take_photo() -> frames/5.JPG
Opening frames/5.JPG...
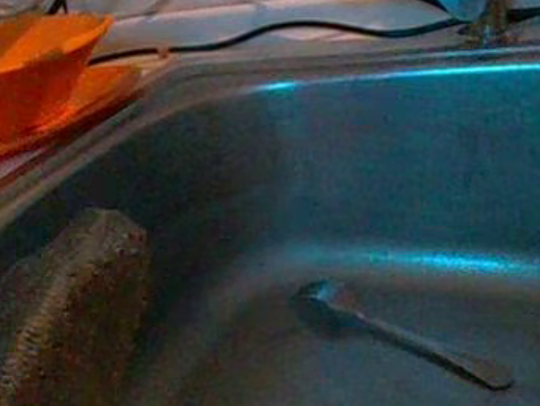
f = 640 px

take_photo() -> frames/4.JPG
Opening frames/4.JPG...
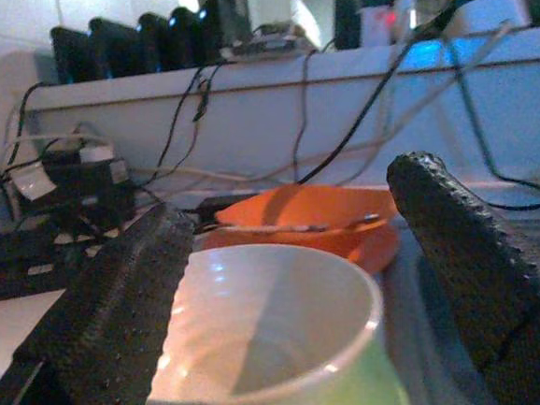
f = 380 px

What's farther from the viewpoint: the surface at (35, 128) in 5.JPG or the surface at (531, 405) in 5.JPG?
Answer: The surface at (35, 128) in 5.JPG.
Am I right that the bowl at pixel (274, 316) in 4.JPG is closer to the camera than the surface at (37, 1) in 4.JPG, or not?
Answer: Yes
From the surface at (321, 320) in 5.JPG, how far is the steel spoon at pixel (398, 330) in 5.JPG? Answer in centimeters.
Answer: Around 6.4 centimeters.
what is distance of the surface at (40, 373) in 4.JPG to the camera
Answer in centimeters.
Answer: Roughly 5.6 centimeters from the viewpoint.
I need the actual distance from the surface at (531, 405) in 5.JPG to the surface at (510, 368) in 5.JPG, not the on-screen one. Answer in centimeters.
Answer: Estimated: 3.1 centimeters.
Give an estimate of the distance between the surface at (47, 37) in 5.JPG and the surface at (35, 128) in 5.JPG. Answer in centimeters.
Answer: About 11.3 centimeters, straight-line.
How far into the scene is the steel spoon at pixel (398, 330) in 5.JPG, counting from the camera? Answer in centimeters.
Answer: It's roughly 47.1 centimeters from the lens.
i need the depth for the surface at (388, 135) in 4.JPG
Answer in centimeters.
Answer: The camera is 55.4 centimeters from the surface at (388, 135) in 4.JPG.
